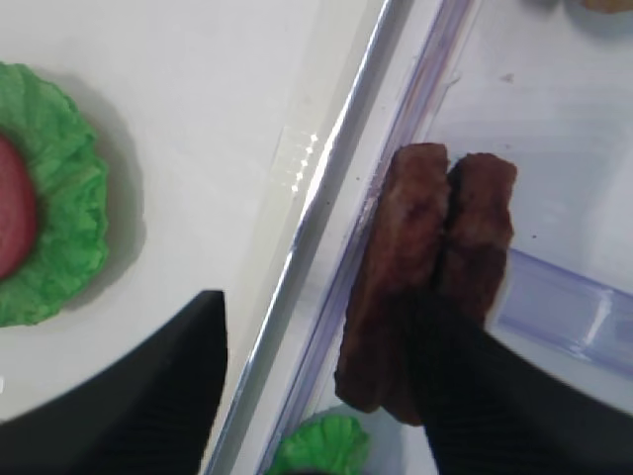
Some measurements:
(1) What's the distance to the point at (566, 182) from the camera position in cm?
Solution: About 20 cm.
(2) Distance of the point at (543, 92) from the lens in cm?
Solution: About 20 cm.
(3) depth from camera for the point at (463, 107)
Report lengths in cm.
Solution: About 20 cm.
